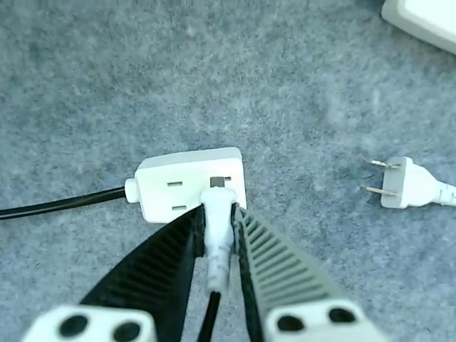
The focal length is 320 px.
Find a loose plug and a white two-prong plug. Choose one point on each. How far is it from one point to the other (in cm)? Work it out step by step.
Loose plug: pixel (402, 183), depth ≈ 14.4 cm
White two-prong plug: pixel (217, 221), depth ≈ 12.7 cm
Offset in the image plane ≈ 8.3 cm
Depth offset = 14.4 - 12.7 = 1.7 cm
Distance = √(offset in the image plane² + depth offset²) = √(8.3² + 1.7²) = 8.5 cm
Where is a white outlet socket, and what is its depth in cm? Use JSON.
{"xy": [189, 186], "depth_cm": 13.9}
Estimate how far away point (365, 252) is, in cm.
17.3
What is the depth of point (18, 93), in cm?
14.6
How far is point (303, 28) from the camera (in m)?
0.130
